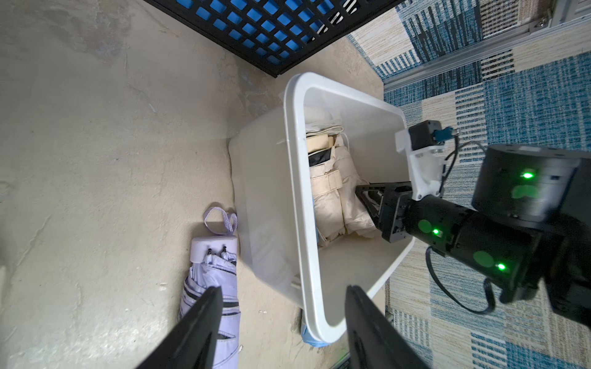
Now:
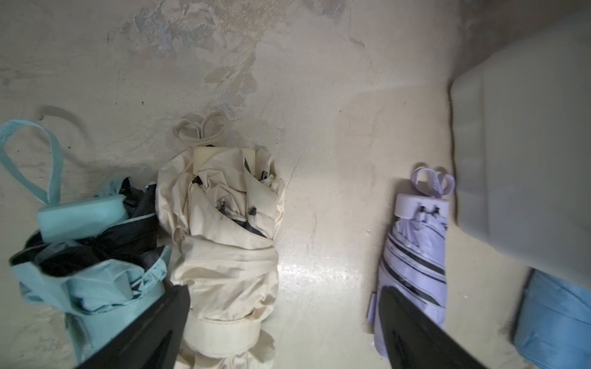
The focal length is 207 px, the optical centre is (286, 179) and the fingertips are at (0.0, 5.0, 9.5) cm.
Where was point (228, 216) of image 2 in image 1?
out of view
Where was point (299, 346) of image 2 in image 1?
out of view
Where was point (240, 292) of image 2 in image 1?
out of view
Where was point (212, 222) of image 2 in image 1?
out of view
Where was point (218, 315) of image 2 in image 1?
out of view
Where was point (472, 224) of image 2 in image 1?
[246, 258]
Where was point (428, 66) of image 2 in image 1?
[216, 122]
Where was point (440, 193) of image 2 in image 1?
[230, 231]
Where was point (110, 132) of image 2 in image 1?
out of view
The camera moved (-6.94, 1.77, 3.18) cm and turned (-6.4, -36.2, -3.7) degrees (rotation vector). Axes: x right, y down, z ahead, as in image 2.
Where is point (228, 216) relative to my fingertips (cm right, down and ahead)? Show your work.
Same point in image 1: out of view, so can't triangulate
Depth by eye ≈ 15.0 cm
Right of the camera ≈ -4.2 cm
Down from the camera ≈ 2.5 cm
Offset = (right, down, depth) - fingertips = (-4.2, 2.5, 15.0) - (0.0, 5.0, 9.5) = (-4.2, -2.5, 5.5) cm
Would closing now pinch that exact spot? no
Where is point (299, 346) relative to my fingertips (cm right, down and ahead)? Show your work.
Same point in image 1: out of view, so can't triangulate
Depth by eye ≈ 22.1 cm
Right of the camera ≈ 1.5 cm
Down from the camera ≈ 16.8 cm
Offset = (right, down, depth) - fingertips = (1.5, 16.8, 22.1) - (0.0, 5.0, 9.5) = (1.5, 11.8, 12.6) cm
Would closing now pinch that exact spot? no
